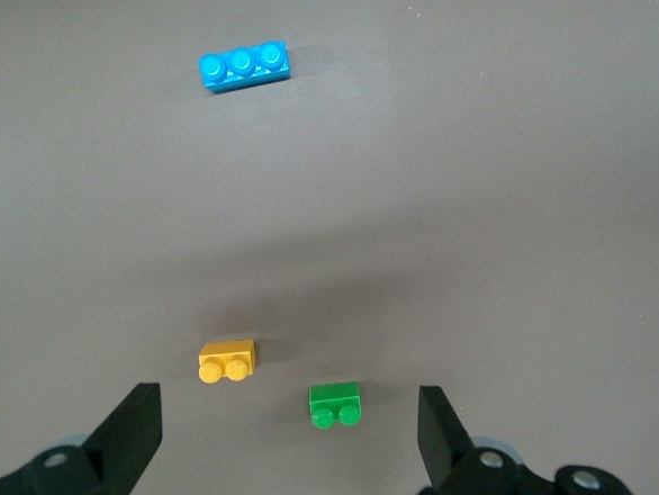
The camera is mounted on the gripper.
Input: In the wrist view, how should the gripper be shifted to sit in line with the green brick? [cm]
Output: 2.6 cm to the right / 18.5 cm down
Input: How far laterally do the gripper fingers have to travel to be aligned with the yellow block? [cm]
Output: 10.4 cm to the left
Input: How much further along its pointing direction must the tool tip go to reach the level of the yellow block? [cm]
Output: 34.7 cm
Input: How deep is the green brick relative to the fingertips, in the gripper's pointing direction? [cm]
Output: 36.3 cm
